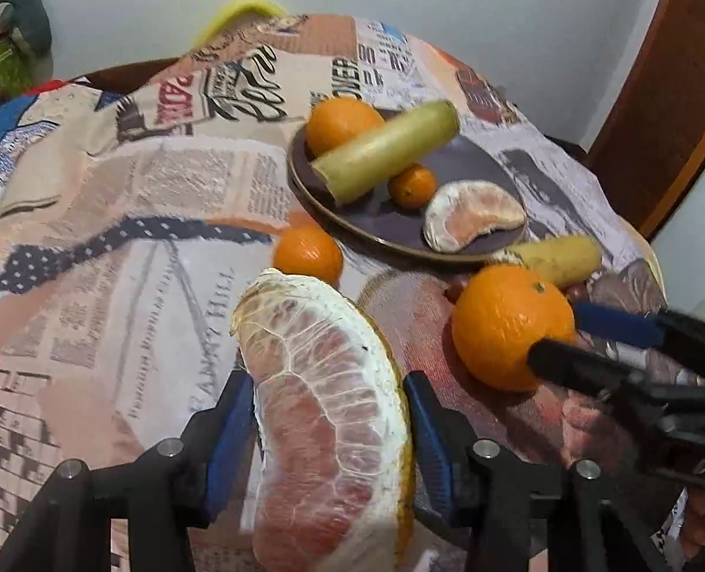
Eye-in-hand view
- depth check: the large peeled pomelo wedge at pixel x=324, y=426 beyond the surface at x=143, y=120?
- no
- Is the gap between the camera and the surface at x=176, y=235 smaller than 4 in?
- no
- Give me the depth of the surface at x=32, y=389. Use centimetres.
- 11.6 cm
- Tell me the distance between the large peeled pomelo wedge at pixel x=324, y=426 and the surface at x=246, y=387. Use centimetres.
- 2.8 cm
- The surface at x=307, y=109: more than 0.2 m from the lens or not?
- yes
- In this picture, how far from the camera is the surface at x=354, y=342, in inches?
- 4.3 in
